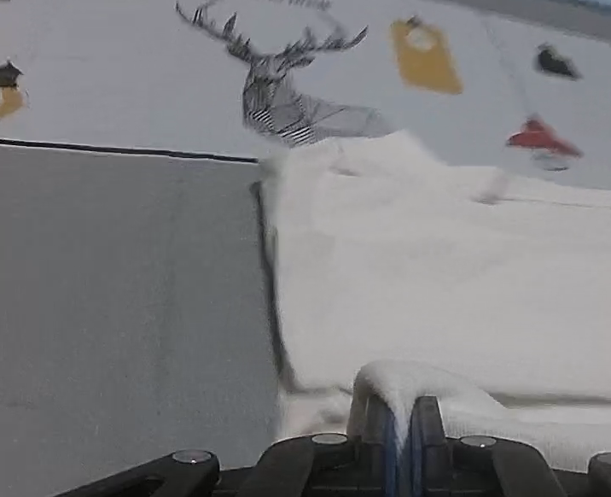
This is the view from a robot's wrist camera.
Q: Please report the distance between the lens and point (417, 148).
A: ~0.491 m.
Q: Which is nearer in depth, point (170, 137) or point (551, 388)?
A: Point (551, 388).
Q: Determine the distance from point (170, 137) to point (175, 2).
A: ~0.203 m.
Q: Find the distance between point (588, 127) and the camera.
A: ~0.599 m.
Q: how far between point (450, 324) and point (7, 359)
A: ~0.269 m.
Q: Report the depth value at point (7, 359).
A: ~0.333 m.
Q: Estimate the distance between the camera and point (450, 324).
A: ~0.388 m.
Q: distance from point (417, 148) to point (588, 127)?
A: ~0.231 m.
